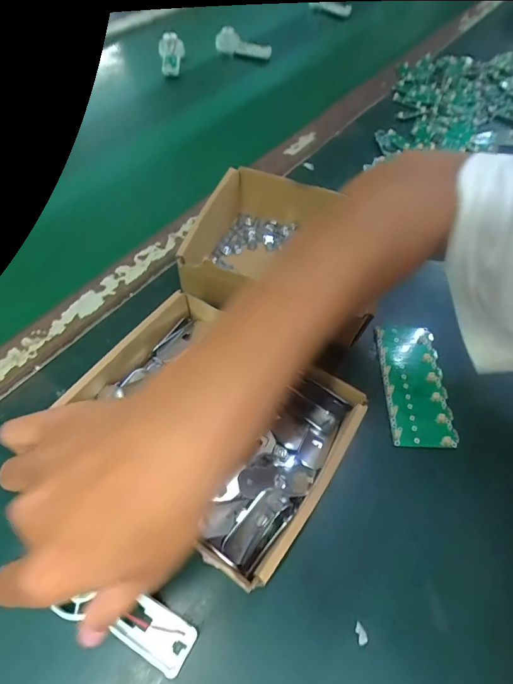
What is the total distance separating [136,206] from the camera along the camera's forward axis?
38.19 inches

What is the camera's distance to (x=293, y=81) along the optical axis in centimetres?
98.5

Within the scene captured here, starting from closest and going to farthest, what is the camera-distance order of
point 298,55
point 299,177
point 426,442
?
point 426,442 < point 299,177 < point 298,55

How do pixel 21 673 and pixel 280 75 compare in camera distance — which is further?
pixel 280 75

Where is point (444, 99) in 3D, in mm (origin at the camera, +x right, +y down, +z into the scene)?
(267, -344, 583)

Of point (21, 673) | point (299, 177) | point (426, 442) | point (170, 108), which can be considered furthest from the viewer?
point (170, 108)

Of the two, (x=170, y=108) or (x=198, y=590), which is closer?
(x=198, y=590)

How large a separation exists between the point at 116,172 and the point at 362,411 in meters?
0.86

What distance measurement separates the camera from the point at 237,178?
0.41 meters

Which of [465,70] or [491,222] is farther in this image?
[465,70]

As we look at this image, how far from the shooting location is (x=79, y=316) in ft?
1.19

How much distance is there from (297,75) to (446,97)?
0.49 metres

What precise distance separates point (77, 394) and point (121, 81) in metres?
0.73

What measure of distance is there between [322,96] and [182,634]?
113.5 cm

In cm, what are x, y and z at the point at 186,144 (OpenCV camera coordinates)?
(-14.9, -41.9, 87.1)

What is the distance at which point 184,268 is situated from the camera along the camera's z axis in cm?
34.0

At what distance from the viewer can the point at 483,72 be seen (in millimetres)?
603

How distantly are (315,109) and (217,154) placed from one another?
34.3 cm

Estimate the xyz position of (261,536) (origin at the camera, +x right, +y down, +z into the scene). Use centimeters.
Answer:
(0.3, 11.8, 25.0)

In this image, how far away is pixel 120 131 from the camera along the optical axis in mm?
833

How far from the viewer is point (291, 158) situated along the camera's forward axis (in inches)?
20.29

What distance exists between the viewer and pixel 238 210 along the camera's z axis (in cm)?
44.0

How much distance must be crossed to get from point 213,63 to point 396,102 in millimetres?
310
